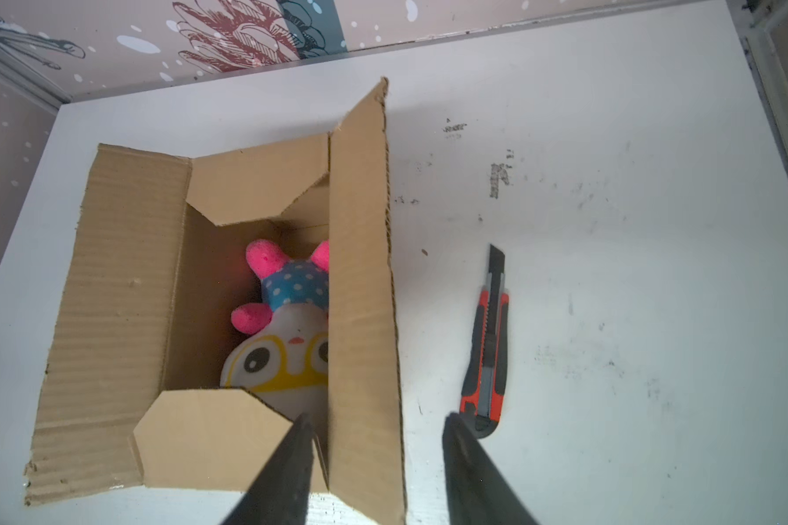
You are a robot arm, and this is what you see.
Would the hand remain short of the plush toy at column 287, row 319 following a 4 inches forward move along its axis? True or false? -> true
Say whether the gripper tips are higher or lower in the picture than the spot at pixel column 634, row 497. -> higher
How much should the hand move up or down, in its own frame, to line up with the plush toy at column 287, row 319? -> down 2.9 inches
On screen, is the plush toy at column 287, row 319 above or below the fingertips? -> above
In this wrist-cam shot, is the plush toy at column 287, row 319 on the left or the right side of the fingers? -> left
